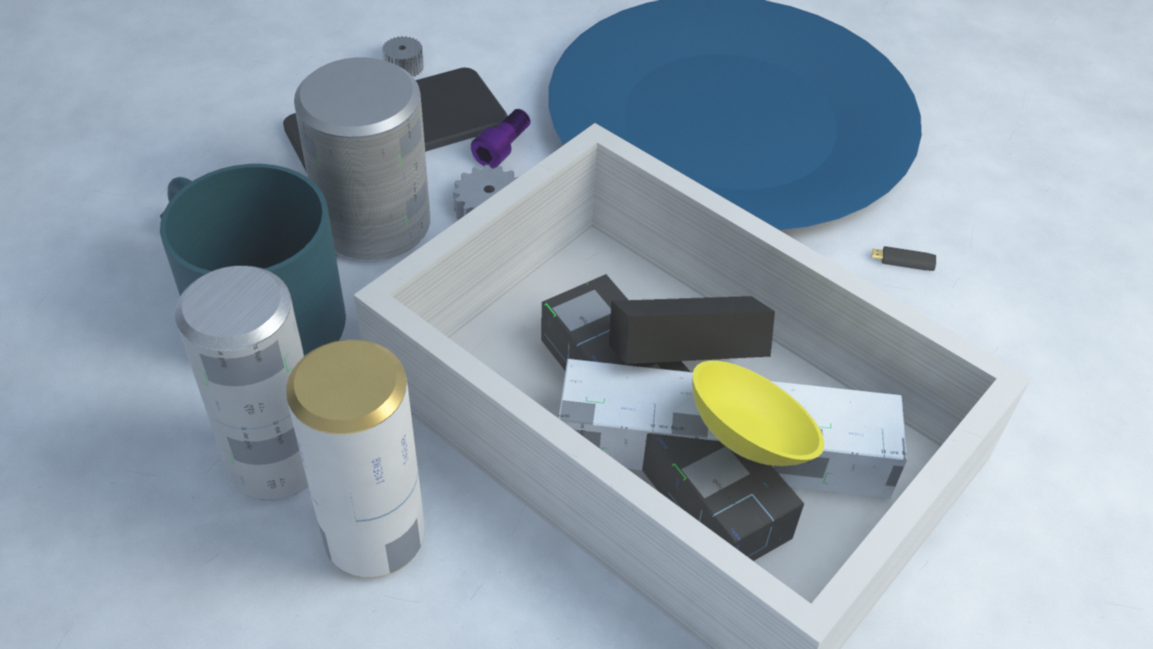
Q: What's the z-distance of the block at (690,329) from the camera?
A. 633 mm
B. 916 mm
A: A. 633 mm
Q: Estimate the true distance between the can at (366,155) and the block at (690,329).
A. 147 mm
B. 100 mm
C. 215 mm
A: C. 215 mm
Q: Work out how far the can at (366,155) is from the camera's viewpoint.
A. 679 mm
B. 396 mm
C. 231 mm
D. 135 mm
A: A. 679 mm
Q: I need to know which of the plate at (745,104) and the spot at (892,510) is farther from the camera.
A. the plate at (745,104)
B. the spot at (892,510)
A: A. the plate at (745,104)
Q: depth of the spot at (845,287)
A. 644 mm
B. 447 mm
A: A. 644 mm
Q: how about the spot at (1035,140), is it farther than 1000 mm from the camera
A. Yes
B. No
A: B. No
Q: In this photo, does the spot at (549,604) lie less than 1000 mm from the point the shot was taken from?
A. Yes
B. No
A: A. Yes
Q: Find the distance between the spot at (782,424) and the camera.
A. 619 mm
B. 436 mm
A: A. 619 mm
